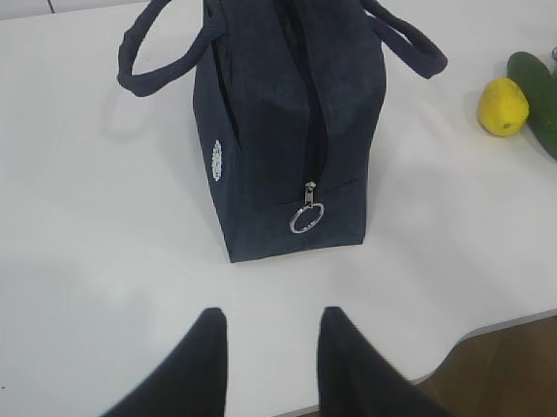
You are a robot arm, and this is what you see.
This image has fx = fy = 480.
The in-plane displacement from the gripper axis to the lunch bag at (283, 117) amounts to 8 millimeters right and 27 millimeters up.
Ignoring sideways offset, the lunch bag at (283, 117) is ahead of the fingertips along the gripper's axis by 202 millimeters.
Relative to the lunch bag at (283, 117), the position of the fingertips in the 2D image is lower.
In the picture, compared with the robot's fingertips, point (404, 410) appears lower.
